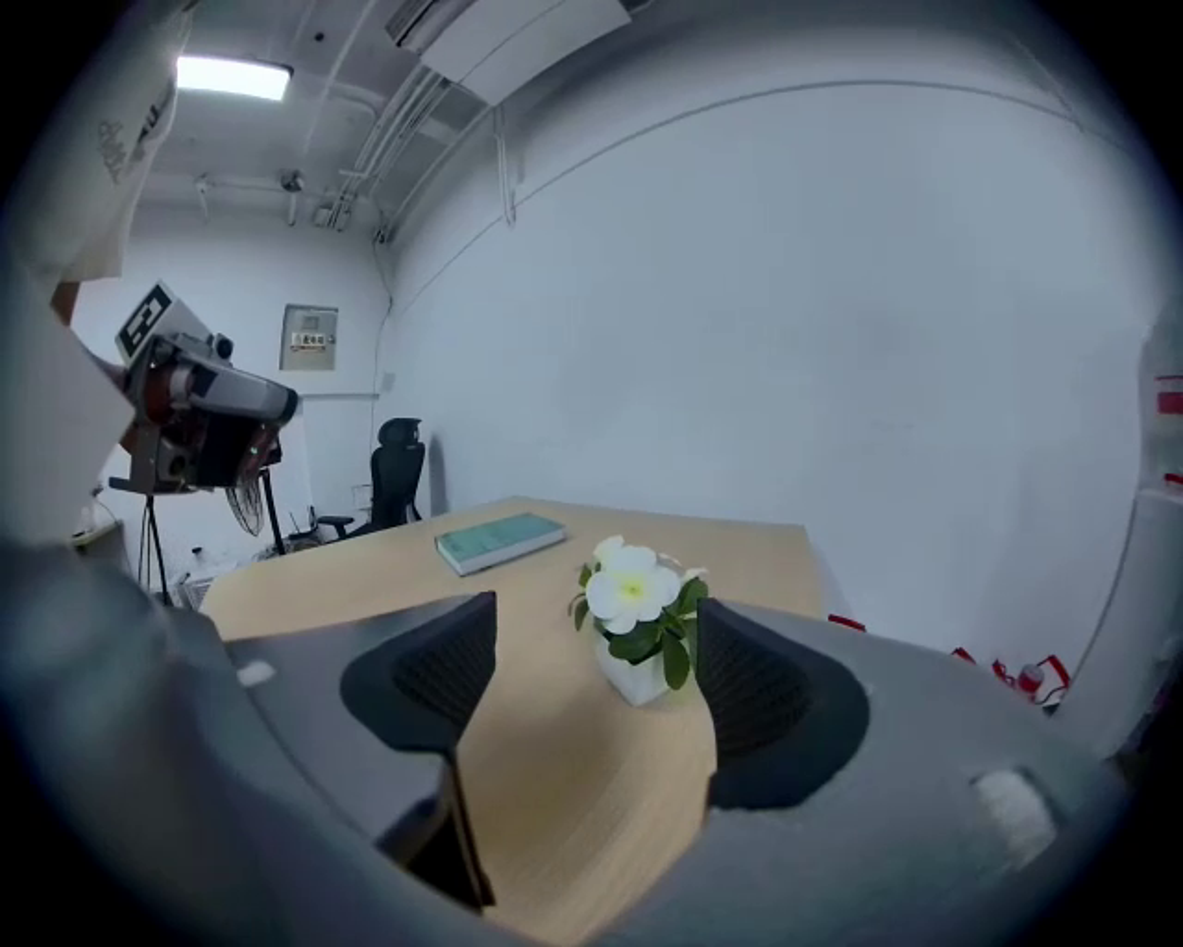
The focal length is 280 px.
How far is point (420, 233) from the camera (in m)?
1.57
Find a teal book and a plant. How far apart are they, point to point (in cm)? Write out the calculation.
Teal book: pixel (470, 550), depth ≈ 49.9 cm
Plant: pixel (642, 607), depth ≈ 18.7 cm
Offset across the image ≈ 27.4 cm
Depth offset = 49.9 − 18.7 = 31.2 cm
Straight-line distance = √(offset across the image² + depth offset²) = √(27.4² + 31.2²) = 41.5 cm
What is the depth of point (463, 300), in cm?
126.6
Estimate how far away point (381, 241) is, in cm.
174.8
